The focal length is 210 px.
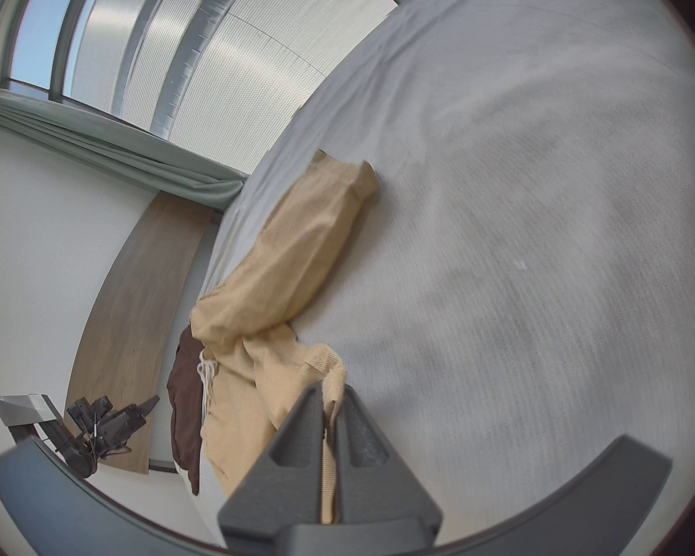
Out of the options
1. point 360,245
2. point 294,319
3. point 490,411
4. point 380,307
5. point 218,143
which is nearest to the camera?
point 490,411

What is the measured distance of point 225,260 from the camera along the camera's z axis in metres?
0.591

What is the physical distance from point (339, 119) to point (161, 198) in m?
1.313

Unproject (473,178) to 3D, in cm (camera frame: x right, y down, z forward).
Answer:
(7.9, -6.0, 11.6)

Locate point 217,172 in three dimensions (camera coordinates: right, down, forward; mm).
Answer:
(-749, -617, 1025)

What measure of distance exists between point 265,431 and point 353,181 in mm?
225

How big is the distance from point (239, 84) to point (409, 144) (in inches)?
46.15

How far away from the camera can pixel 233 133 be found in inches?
38.07

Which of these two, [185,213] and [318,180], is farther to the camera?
[185,213]

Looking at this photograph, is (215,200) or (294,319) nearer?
(294,319)

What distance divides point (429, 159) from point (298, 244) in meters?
0.130

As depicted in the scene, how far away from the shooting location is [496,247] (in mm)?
97

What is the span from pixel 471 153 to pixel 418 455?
0.180 metres

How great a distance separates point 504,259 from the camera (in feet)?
0.304

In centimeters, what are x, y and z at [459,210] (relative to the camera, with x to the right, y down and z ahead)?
(6.8, -4.0, 11.8)

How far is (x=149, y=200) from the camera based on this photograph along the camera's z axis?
36.67 inches

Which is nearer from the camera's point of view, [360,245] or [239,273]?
[360,245]

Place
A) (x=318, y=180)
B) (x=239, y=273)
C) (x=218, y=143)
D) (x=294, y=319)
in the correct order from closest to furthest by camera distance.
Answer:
(x=294, y=319) < (x=318, y=180) < (x=239, y=273) < (x=218, y=143)

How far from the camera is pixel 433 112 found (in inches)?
6.22

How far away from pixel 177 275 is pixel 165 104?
971mm

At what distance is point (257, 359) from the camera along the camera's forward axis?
199 mm

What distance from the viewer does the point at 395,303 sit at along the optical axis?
0.442ft

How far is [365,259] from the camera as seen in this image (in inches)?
6.62
